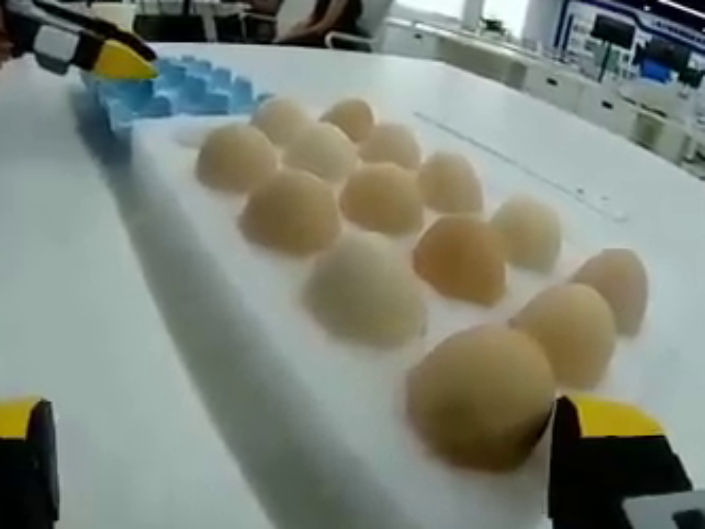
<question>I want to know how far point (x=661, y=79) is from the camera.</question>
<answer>101.7 inches</answer>
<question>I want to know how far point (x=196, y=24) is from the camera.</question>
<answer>73.2 inches</answer>
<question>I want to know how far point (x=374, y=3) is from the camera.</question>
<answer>84.2 inches</answer>
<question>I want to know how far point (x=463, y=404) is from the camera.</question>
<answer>4.2 inches</answer>
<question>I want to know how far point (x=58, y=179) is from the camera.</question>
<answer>9.3 inches</answer>
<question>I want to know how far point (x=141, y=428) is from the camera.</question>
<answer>5.0 inches</answer>
